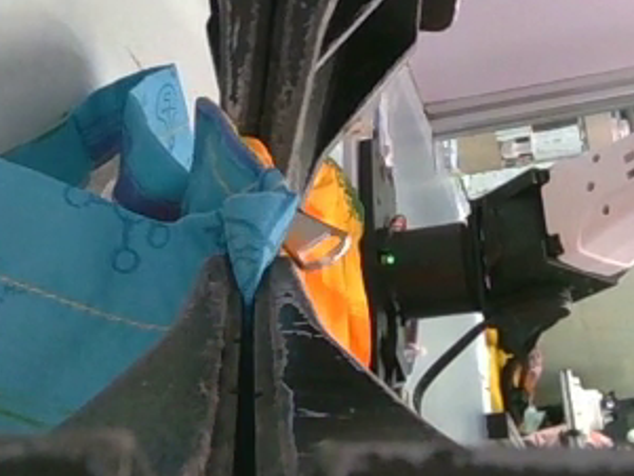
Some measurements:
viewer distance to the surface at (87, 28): 0.304 m
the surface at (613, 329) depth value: 4.580 m
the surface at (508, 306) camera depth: 0.598 m
